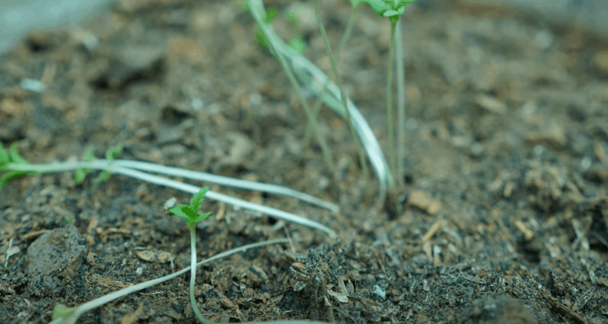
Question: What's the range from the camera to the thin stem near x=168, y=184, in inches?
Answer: 4.8 in.

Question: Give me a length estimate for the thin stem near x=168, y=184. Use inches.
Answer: 3.3 in.

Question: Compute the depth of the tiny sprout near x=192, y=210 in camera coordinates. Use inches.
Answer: 4.1 in.

